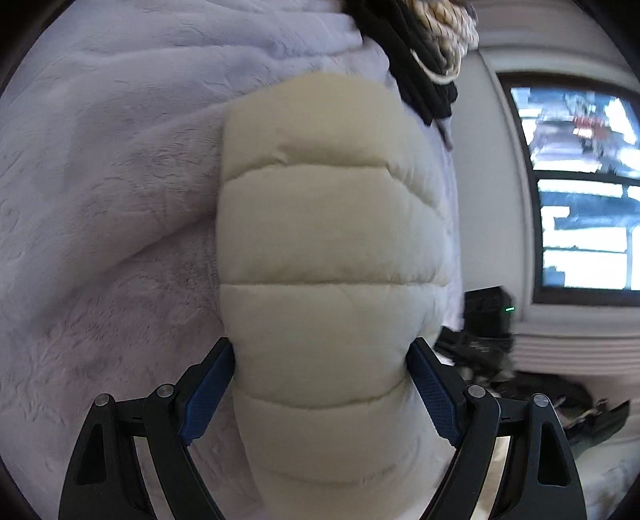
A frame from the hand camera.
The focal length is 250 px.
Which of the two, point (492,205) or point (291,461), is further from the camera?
Point (492,205)
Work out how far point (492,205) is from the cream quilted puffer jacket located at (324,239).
57.9 inches
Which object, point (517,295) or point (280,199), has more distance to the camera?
Point (517,295)
